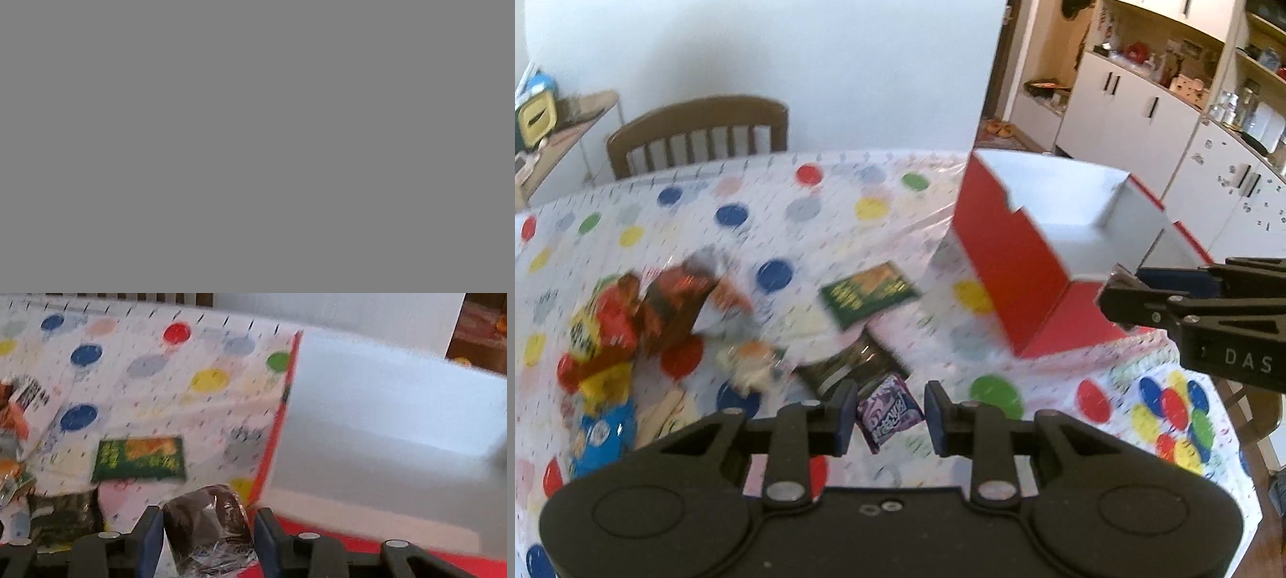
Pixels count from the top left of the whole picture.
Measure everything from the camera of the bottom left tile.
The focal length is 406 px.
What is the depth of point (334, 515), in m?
0.334
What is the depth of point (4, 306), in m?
0.641
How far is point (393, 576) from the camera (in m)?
0.074
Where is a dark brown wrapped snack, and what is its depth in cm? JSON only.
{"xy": [207, 524], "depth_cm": 13.6}
